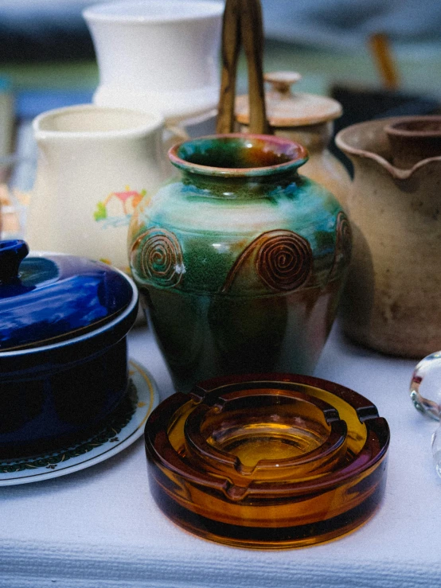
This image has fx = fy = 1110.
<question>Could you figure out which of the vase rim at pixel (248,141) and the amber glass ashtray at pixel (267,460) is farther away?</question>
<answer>The vase rim sits farther back.</answer>
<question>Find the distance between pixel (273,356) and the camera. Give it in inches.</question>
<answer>31.3 in from the camera.</answer>
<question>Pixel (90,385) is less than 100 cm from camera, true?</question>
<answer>yes</answer>
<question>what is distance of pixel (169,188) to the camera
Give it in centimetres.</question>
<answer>79.2 cm from the camera.</answer>
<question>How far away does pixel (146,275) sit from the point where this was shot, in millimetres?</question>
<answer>The depth is 784 mm.</answer>
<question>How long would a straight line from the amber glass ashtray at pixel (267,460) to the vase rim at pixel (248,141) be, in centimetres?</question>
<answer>About 25.7 cm.</answer>
